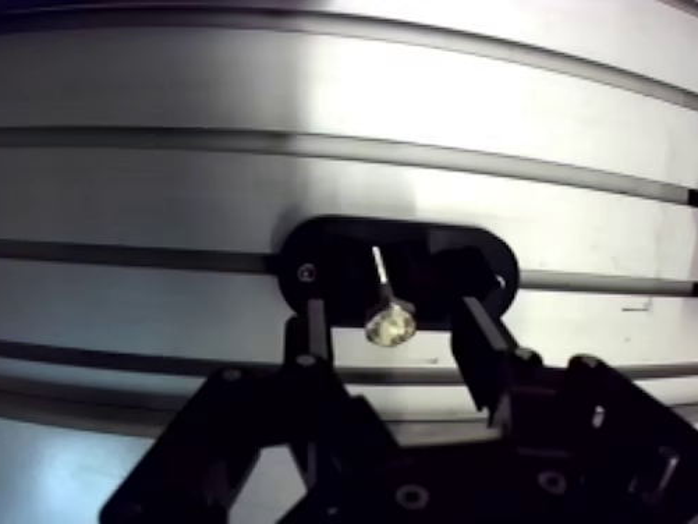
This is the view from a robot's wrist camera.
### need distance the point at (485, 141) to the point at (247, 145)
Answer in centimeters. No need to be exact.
That's roughly 10 cm.

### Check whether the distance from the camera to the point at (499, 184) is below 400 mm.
yes

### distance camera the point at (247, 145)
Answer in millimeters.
The point at (247, 145) sits about 209 mm away.

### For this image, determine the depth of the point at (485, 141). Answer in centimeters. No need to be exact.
22 cm or so.

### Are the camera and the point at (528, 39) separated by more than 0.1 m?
yes

